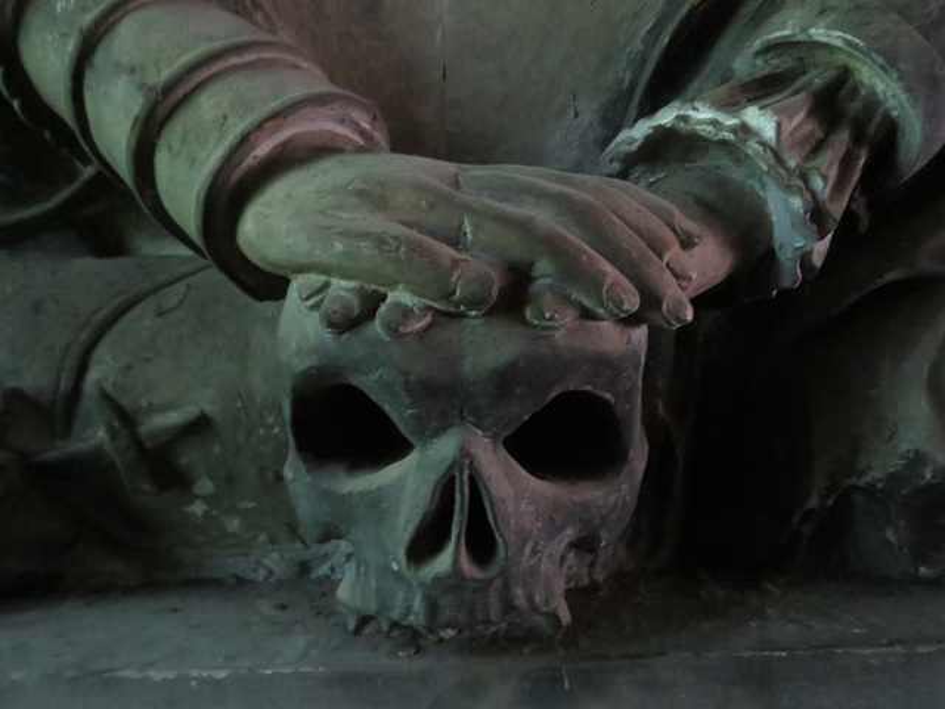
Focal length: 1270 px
(1) How long would a straight line from the lace cuff @ 771,152 to the carved stone skull @ 465,461 be in centimeters?
Solution: approx. 17.4 cm
(2) Looking at the picture, what's the actual width of the lace cuff @ 771,152 in centimeters?
Solution: approx. 10.8 cm
(3) Camera distance of the lace cuff @ 771,152 in centimeters?
Solution: approx. 50.1 cm
(4) Does the carved stone skull @ 465,461 measure wider than 20 cm across? Write 1 for yes and 0 for no.
Solution: 0
